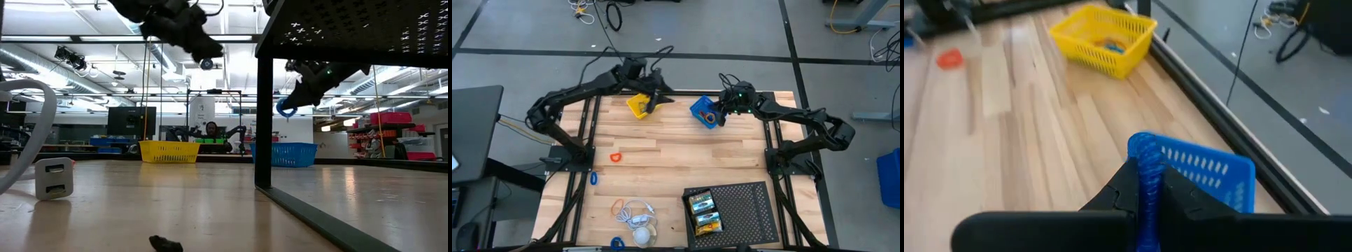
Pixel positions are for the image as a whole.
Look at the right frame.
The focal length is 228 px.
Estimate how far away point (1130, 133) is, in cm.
30.7
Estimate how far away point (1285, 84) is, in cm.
153.3
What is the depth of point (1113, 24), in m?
0.425
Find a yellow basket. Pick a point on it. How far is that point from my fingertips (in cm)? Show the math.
Where the fingertips would meet: at (1147, 165), depth ≈ 10.9 cm
Yellow basket: at (1103, 36), depth ≈ 44.4 cm
Ahead = object depth − fingertip depth = 44.4 − 10.9 = 33.5 cm
Right of the fingertips ≈ -5.4 cm
Down from the fingertips ≈ -19.6 cm
Distance = √(ahead² + right² + down²) = √(33.5² + (-5.4)² + (-19.6)²) = 39.2 cm
